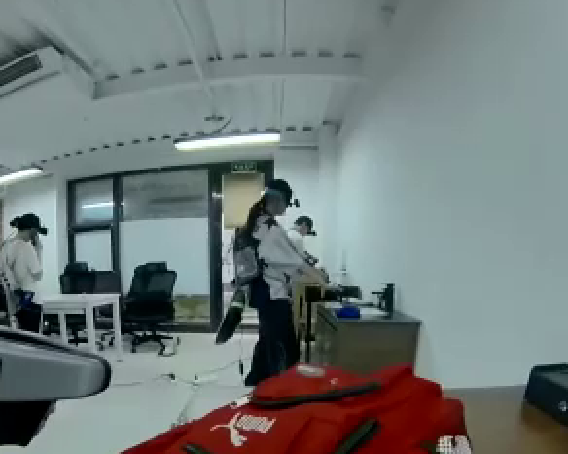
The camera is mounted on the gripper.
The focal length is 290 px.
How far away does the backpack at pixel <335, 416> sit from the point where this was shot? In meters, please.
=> The camera is 0.26 m from the backpack at pixel <335, 416>.
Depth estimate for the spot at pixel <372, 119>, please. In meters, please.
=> About 2.46 m from the camera.
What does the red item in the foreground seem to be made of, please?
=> It seems to be made of fabric.
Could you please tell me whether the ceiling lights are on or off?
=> Switched on
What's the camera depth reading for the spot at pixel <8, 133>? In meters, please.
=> About 2.81 m.
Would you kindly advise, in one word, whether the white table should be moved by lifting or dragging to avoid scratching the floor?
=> Lifting
